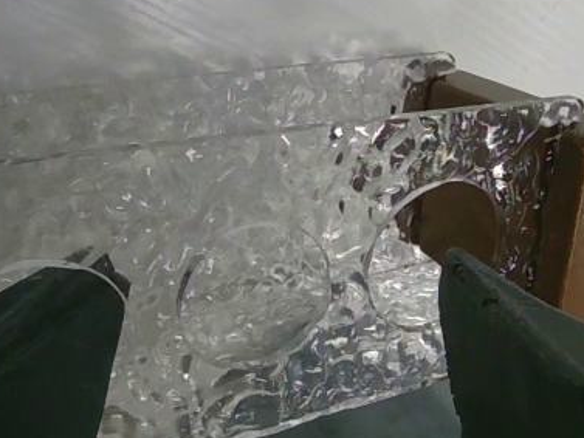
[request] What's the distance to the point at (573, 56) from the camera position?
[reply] The depth is 25 centimeters.
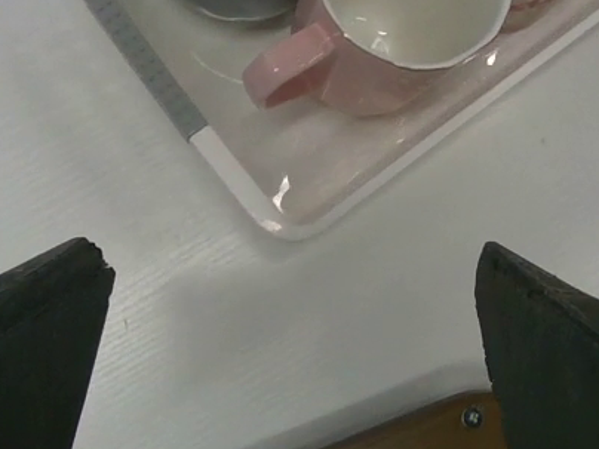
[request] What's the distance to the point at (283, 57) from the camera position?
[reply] The depth is 25 centimeters.
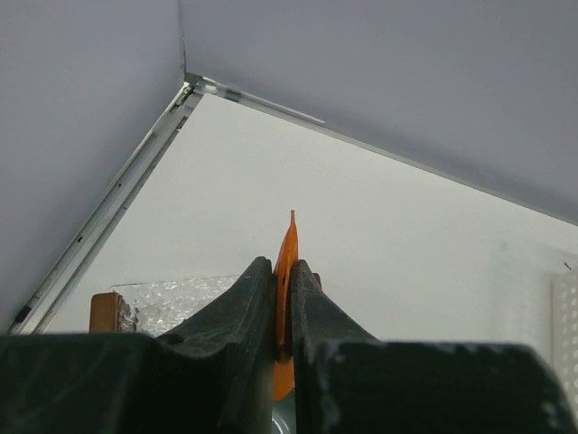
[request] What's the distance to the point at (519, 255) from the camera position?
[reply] The depth is 48 centimeters.
